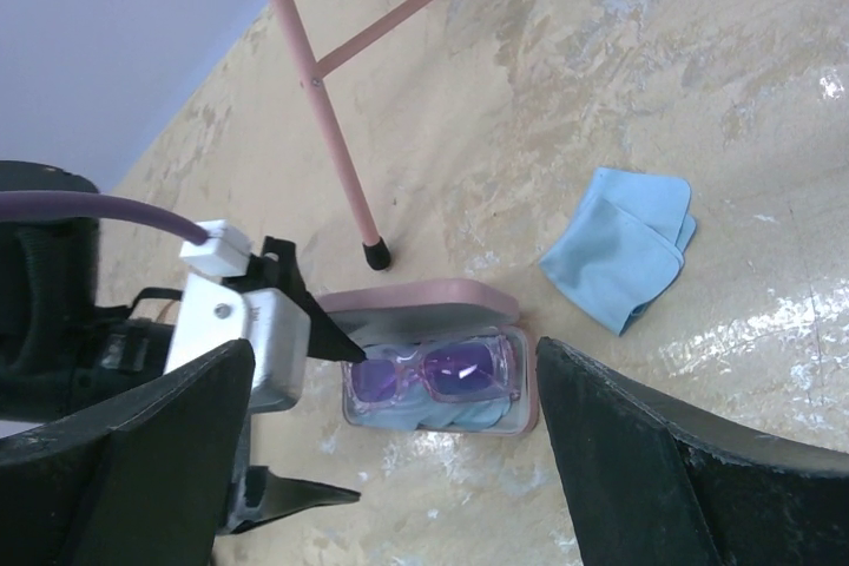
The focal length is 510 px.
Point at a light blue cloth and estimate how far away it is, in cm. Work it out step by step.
Position in the image: (612, 264)
Edges: (582, 309), (665, 177)
Size in the image = √((665 - 582)² + (309 - 177)²) = 156 px
True size ≈ 8.8 cm
Depth = focal length × true size / size in the image = 510 × 8.8 / 156 = 28.8 cm
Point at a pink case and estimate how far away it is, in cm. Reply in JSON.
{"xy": [408, 313], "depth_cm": 31.3}
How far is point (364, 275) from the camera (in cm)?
44.3
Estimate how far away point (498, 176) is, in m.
0.371
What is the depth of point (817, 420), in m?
0.231
